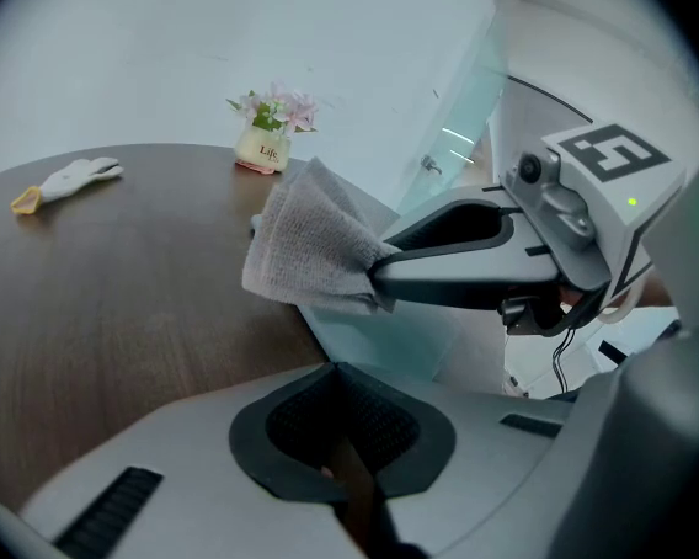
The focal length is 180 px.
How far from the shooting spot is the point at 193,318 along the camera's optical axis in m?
0.099

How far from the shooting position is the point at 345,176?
849 mm

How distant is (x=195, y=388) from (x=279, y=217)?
0.334 ft

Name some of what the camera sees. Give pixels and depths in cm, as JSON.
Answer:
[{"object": "cloth", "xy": [307, 241], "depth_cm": 8.7}, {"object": "notebook", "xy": [372, 335], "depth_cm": 14.7}]

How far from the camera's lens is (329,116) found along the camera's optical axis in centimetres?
58.1

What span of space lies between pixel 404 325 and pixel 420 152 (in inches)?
53.58

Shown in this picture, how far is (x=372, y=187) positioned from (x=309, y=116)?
2.603ft

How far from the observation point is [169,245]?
12.4cm

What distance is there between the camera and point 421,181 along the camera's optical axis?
1.150m

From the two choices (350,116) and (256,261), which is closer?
(256,261)

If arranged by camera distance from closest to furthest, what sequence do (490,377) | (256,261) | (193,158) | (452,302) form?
1. (256,261)
2. (452,302)
3. (490,377)
4. (193,158)

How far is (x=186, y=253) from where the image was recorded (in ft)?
0.424

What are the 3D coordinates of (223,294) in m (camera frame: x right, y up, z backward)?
(-0.094, -0.012, -0.121)

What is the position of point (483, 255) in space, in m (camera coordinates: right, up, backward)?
(0.072, 0.012, -0.089)

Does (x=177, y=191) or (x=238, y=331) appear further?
(x=177, y=191)

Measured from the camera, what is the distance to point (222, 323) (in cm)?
10.7

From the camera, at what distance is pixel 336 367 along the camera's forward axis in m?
0.102

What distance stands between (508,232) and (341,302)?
4.21 inches
